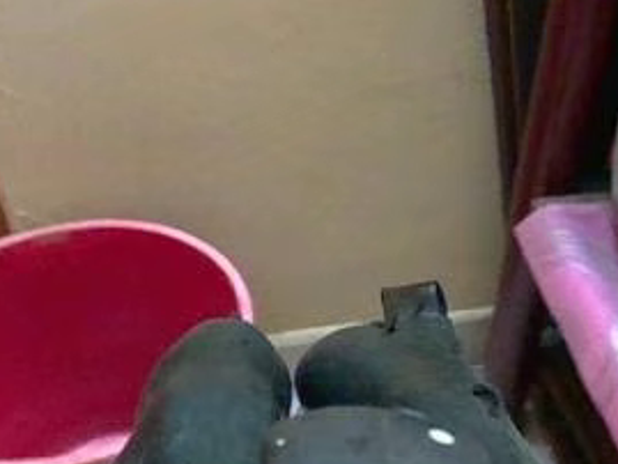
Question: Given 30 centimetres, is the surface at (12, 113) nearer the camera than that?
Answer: No

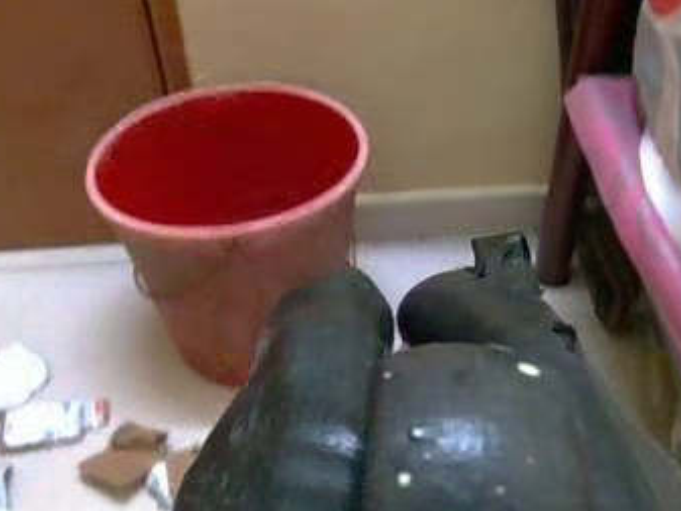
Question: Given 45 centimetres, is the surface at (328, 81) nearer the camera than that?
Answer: No

